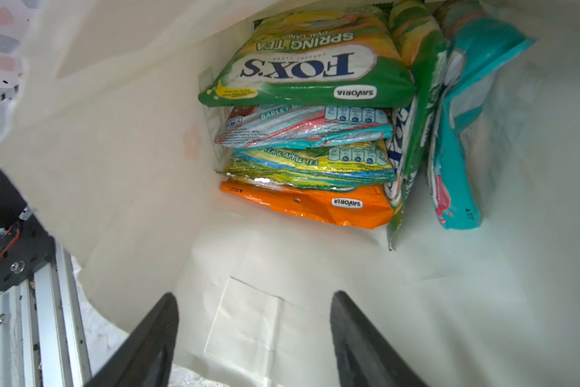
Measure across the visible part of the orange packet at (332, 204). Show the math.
True size ≈ 10.7 cm
Endpoints: (248, 200), (391, 207)
Size in the image = √((391 − 248)² + (207 − 200)²) = 143 px
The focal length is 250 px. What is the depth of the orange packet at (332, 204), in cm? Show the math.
Depth = focal length × true size / size in the image = 250 × 10.7 / 143 = 18.7 cm
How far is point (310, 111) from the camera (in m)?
0.182
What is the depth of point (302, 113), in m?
0.183
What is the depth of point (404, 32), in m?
0.168
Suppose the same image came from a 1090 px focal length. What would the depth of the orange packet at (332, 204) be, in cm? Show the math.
Depth = focal length × true size / size in the image = 1090 × 10.7 / 143 = 81.6 cm
